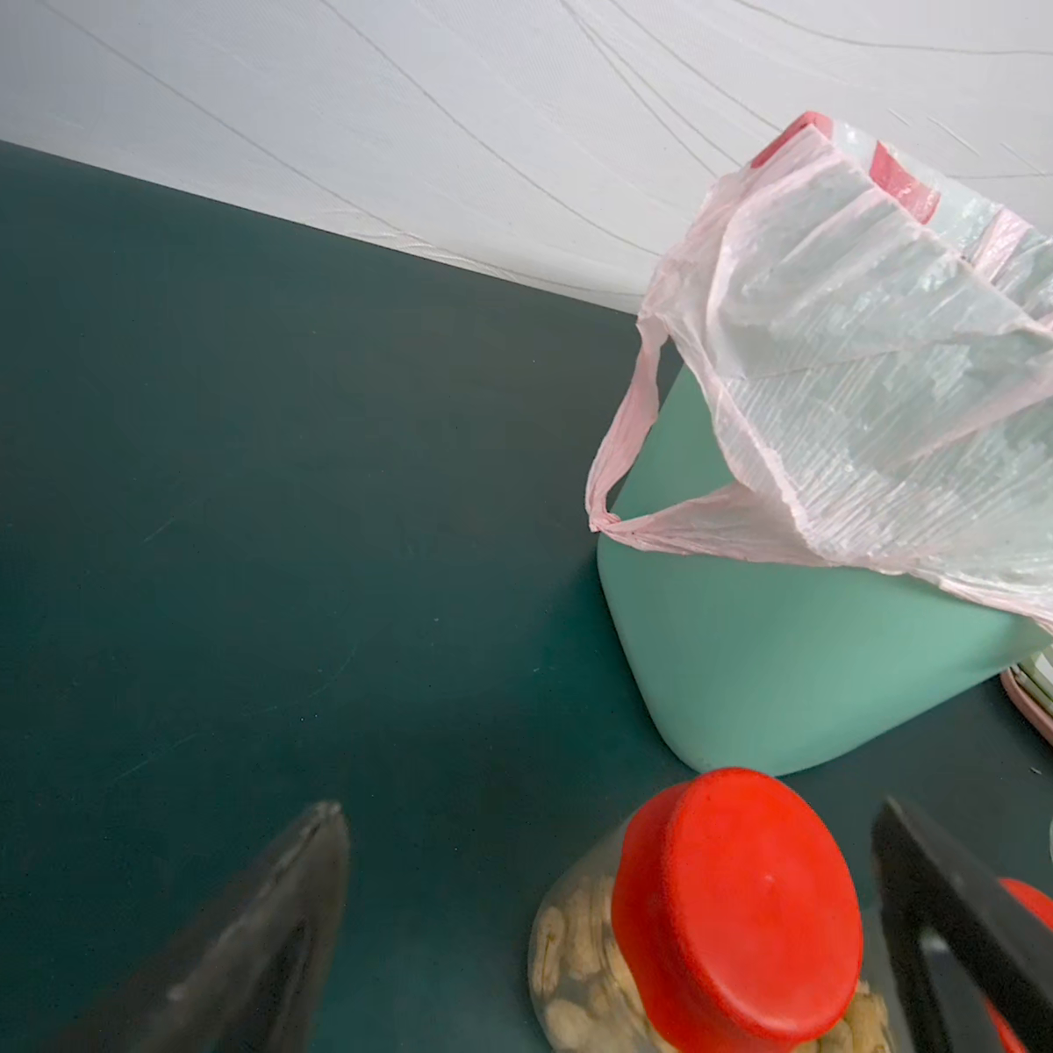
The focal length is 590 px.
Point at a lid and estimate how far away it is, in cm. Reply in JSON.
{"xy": [737, 930], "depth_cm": 15.5}
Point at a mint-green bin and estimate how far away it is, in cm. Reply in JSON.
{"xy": [778, 660], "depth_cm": 25.5}
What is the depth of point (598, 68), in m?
0.48
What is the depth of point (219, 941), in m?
0.07
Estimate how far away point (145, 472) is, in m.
0.31
